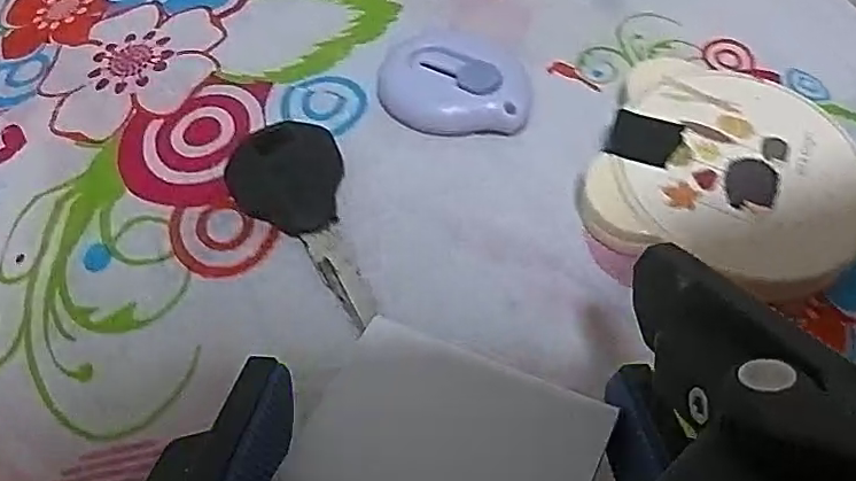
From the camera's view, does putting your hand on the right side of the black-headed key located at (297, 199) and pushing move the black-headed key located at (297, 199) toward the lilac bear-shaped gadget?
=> No.
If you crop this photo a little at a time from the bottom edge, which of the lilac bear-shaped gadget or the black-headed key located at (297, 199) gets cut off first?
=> The black-headed key.
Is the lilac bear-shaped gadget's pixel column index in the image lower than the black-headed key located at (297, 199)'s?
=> No.
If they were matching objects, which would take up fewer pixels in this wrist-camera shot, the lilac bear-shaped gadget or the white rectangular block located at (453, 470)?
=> The lilac bear-shaped gadget.
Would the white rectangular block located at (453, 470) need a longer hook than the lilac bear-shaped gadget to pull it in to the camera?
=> No.
